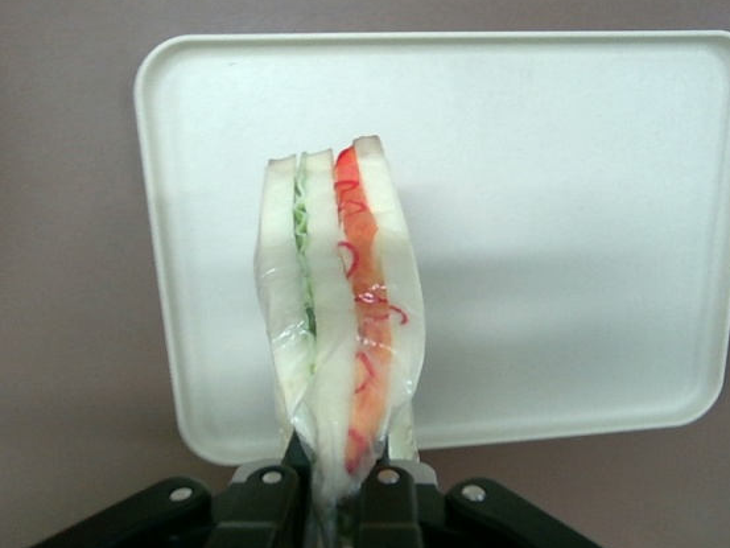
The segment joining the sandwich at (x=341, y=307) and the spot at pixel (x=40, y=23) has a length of 266 millimeters.
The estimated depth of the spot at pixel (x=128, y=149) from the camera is 307 millimeters.
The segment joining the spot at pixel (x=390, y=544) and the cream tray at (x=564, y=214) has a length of 284 millimeters.
